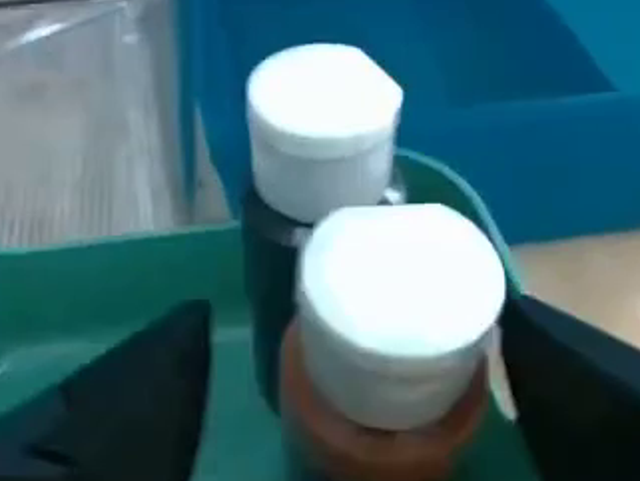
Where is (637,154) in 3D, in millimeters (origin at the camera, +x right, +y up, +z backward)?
(91, 25, -186)

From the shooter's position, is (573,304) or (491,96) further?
(491,96)

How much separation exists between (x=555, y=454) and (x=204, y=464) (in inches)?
4.10

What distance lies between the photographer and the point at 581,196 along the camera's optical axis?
0.653 feet

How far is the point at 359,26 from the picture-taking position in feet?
1.012

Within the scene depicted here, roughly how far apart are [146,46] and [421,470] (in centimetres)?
25.1

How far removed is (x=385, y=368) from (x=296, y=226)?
0.139 feet

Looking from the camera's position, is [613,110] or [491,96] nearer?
[613,110]

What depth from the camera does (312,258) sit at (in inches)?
3.41

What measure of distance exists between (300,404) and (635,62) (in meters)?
0.235

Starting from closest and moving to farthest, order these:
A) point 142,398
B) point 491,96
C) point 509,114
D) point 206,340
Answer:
point 142,398 < point 206,340 < point 509,114 < point 491,96

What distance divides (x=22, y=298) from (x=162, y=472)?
0.113 metres

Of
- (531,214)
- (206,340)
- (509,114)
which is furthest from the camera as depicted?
(531,214)

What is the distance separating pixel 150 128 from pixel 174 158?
21mm

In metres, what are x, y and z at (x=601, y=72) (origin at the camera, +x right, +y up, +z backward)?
(0.123, 0.073, -0.284)

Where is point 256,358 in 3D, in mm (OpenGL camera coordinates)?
(-16, -30, -166)

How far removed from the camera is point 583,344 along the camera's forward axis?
87 mm

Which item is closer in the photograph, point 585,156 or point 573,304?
point 585,156

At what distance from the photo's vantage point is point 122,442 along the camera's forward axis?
0.223ft

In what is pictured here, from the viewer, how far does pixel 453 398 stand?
0.092 metres

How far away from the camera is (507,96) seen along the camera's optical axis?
0.902ft

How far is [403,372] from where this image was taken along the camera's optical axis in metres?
0.082

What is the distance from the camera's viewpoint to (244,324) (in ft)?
0.637
